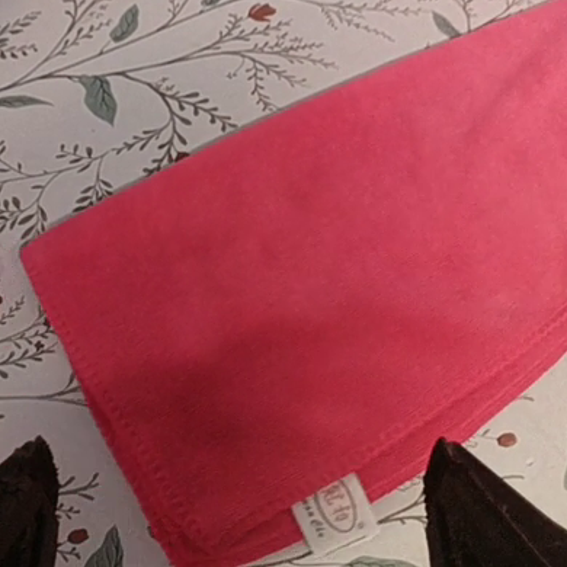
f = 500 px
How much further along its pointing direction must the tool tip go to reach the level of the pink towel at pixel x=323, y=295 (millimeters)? 87 millimeters.
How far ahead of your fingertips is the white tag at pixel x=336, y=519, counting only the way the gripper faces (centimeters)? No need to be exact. 3 centimeters.
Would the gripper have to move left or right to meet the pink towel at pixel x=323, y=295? Right.
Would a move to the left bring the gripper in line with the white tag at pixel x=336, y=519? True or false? False.
